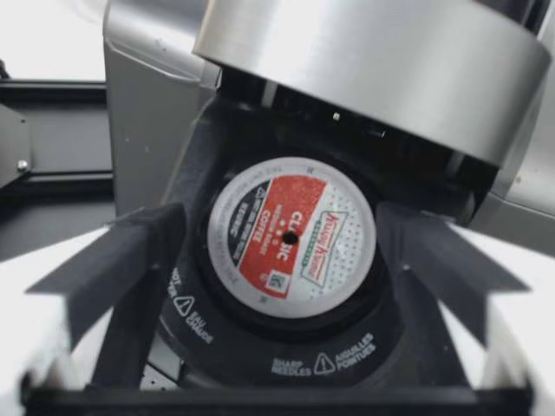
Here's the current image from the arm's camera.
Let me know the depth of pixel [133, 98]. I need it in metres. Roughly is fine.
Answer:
0.24m.
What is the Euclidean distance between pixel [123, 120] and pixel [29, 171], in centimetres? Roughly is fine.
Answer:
32cm.
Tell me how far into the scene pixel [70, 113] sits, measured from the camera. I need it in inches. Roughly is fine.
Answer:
25in.
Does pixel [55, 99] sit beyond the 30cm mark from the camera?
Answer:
Yes.
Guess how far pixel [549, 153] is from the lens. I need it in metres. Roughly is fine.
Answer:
0.22m.
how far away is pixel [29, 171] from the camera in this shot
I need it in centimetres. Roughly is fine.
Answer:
53cm.
